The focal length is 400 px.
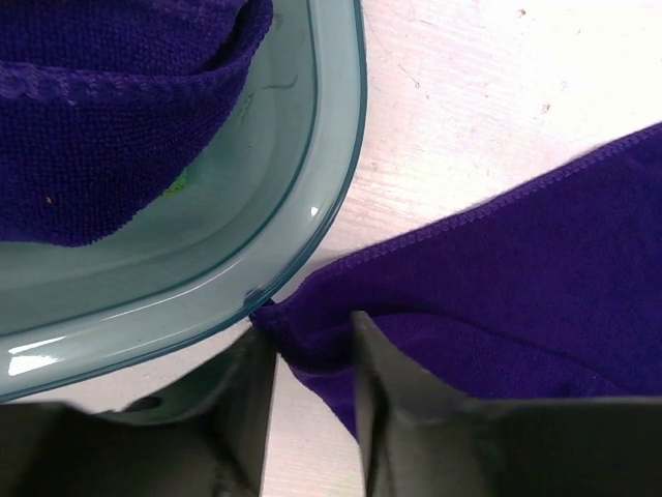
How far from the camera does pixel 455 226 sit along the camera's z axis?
19.5 cm

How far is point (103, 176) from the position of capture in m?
0.080

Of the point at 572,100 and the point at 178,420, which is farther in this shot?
the point at 572,100

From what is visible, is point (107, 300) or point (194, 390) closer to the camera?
point (194, 390)

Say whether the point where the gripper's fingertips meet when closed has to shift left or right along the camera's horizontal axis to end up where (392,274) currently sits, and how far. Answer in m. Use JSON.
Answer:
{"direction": "right", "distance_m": 0.034}

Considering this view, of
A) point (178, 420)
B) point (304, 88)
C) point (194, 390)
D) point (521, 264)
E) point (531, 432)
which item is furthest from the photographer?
point (521, 264)

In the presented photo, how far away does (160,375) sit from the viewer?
189mm

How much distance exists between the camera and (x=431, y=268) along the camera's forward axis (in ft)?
0.638

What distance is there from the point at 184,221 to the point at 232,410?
11.6cm

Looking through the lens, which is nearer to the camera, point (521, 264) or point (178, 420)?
point (178, 420)

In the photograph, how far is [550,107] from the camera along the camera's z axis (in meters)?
0.193

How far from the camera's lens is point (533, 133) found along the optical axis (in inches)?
7.61

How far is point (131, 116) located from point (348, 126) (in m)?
0.119

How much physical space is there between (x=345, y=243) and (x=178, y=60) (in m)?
0.120

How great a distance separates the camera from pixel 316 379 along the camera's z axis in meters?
0.192

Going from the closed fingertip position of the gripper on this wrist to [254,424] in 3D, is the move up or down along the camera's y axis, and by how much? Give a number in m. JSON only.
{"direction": "down", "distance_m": 0.022}

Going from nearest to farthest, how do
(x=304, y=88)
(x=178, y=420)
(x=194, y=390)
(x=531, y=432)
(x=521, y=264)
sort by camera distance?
(x=531, y=432), (x=178, y=420), (x=194, y=390), (x=304, y=88), (x=521, y=264)

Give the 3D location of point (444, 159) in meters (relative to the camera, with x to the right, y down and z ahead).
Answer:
(0.050, -0.043, 0.190)

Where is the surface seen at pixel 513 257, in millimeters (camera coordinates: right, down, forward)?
(87, 3, 199)

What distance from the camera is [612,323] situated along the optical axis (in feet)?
0.686

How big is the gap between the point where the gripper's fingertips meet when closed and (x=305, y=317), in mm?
33

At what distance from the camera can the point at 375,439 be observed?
93 mm

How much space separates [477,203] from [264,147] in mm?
104

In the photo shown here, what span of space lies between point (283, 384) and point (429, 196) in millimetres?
115

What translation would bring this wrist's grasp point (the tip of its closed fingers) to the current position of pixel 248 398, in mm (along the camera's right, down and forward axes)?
(-14, 12, -48)

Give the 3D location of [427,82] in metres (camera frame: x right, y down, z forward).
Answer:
(0.042, -0.078, 0.185)

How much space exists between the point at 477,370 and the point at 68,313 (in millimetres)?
195
